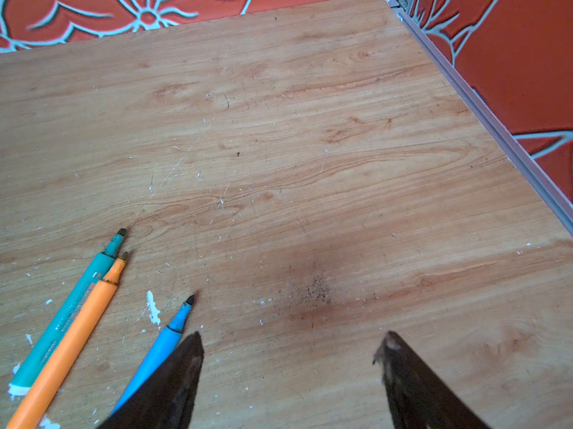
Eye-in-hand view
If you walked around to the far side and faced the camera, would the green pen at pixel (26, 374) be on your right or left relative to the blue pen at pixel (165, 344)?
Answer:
Right
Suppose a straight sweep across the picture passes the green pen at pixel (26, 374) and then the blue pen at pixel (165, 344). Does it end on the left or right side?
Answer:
Right
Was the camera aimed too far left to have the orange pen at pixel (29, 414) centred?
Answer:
No
